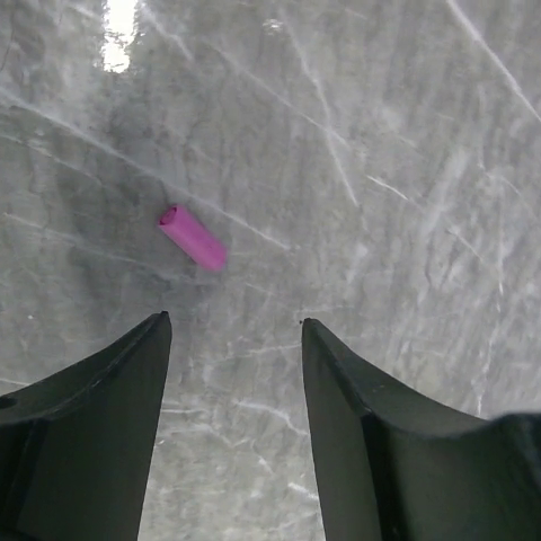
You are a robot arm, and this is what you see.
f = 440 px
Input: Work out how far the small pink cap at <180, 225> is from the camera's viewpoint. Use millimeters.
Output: About 176 mm.
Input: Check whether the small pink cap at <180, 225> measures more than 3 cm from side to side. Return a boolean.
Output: False
